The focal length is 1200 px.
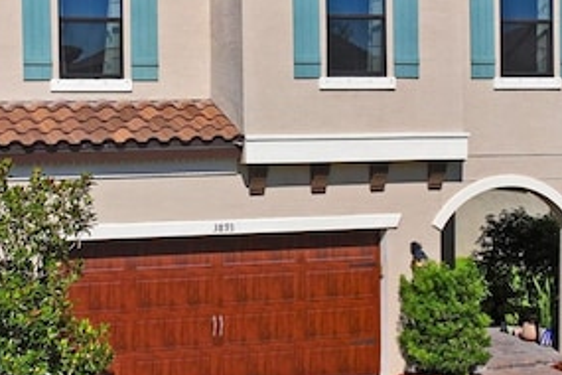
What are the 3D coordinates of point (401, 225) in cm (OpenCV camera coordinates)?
(169, 54, 1698)

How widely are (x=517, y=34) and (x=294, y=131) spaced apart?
4.07 metres

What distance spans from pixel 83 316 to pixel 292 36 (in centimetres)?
458

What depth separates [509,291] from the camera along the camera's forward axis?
20.2m

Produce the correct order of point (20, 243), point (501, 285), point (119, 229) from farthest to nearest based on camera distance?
point (501, 285)
point (119, 229)
point (20, 243)

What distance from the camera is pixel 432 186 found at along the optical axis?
17.1 m

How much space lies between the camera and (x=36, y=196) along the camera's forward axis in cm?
1225

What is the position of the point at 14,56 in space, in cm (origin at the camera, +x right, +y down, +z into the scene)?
(-351, -173, 1573)

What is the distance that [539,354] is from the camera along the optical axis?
1845cm

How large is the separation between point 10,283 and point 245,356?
5.13m

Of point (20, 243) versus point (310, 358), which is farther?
point (310, 358)

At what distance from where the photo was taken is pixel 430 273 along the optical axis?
16.6 meters

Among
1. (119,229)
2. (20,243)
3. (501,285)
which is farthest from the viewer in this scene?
(501,285)

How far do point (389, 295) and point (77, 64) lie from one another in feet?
17.6

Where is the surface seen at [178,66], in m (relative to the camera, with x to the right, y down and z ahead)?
(-1.43, -1.69, 16.69)

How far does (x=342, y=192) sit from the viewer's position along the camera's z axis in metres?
16.6

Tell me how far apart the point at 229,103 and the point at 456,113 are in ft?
10.5

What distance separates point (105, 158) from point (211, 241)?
1.90 metres

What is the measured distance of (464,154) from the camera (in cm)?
1681

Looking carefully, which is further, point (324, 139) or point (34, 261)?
point (324, 139)

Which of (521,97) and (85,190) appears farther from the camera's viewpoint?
(521,97)

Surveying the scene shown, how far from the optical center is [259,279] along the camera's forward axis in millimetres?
16348

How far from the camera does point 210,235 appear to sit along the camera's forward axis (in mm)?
16030
